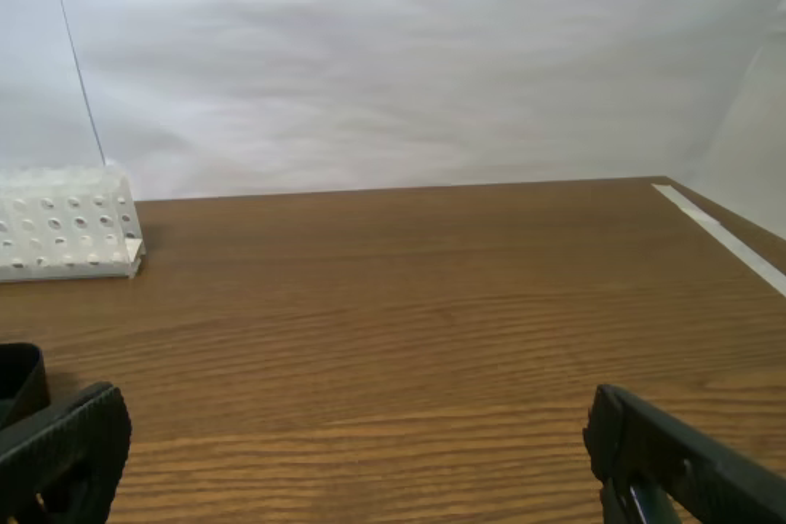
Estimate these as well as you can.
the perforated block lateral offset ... Left 29.5 centimeters
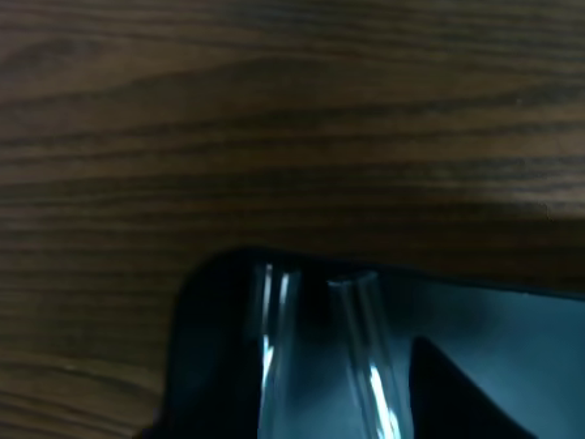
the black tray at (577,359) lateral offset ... Right 8.5 centimeters
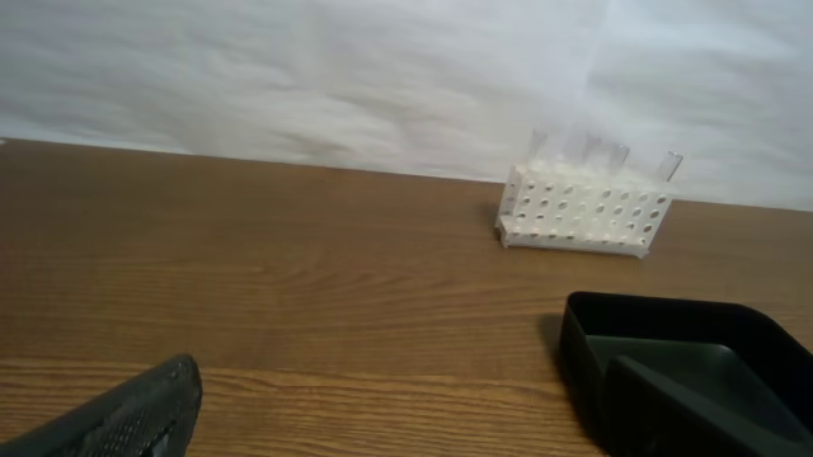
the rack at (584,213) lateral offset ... Right 19.3 centimeters
